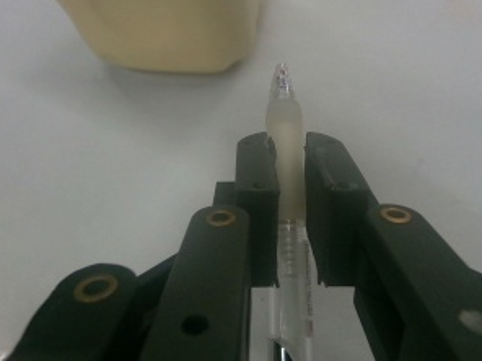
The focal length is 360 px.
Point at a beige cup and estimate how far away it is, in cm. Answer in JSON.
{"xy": [162, 20], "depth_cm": 13.8}
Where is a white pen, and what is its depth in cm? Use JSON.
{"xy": [289, 296], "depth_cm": 9.1}
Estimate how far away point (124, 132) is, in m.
0.16
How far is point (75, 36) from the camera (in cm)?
19.7
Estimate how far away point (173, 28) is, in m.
0.14
